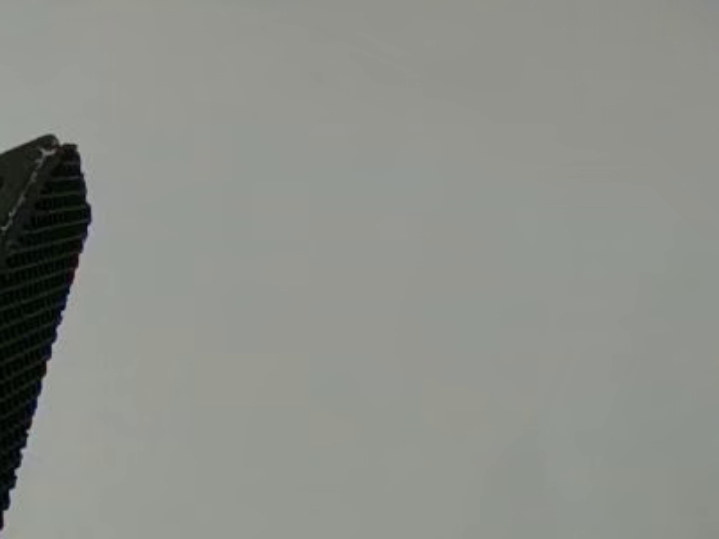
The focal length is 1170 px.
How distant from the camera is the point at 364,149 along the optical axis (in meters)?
0.38

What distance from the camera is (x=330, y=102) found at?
397mm

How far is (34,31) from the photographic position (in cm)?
44.5

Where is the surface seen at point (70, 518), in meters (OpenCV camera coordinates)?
(-0.065, 0.056, 0.272)

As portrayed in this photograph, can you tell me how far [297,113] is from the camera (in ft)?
1.29

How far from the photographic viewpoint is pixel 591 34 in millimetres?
421

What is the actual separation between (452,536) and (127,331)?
0.360 ft

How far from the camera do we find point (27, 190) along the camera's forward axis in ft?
0.37

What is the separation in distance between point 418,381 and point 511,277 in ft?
0.15

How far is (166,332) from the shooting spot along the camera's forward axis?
0.32m

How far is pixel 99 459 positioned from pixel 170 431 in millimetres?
18

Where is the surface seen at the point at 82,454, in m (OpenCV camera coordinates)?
(-0.066, 0.044, 0.287)

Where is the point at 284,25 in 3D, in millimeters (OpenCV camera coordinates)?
(-28, -92, 438)

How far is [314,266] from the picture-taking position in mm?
333

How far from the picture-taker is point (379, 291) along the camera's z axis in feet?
1.06

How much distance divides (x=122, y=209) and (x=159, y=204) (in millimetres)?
11
